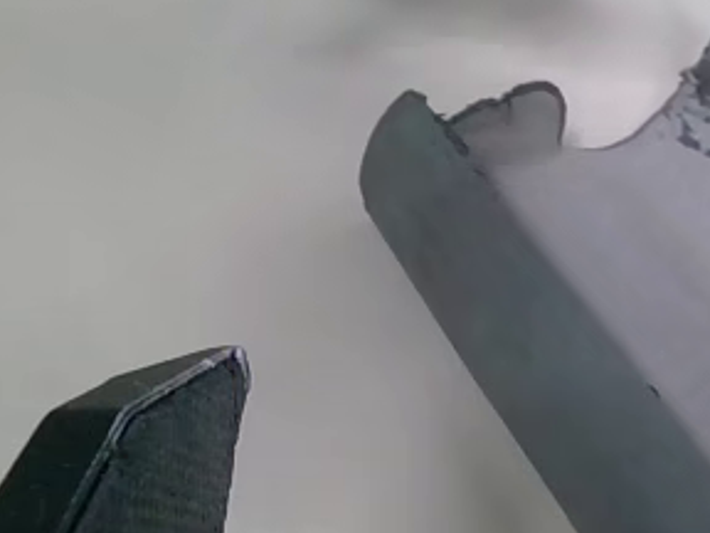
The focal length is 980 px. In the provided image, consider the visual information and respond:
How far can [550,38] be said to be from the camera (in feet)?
0.953

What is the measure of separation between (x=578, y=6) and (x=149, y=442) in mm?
257

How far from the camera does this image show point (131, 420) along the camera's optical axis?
77mm

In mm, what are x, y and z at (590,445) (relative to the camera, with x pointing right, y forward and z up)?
(43, 174, -33)

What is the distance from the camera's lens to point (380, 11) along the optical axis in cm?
29.7

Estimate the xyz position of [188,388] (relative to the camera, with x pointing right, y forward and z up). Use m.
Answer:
(-0.014, 0.087, -0.011)

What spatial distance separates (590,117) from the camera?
26.7cm

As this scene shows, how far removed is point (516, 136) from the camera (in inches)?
9.73

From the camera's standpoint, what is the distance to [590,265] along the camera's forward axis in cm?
22.8

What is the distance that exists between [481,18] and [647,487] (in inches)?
6.89

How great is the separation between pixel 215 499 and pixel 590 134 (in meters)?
0.195

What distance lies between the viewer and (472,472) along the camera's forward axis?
19.1cm

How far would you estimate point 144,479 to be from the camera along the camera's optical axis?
7.7 centimetres

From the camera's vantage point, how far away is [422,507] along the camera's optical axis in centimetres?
18.6

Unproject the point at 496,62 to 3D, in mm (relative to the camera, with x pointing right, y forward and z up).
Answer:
(41, 282, 59)
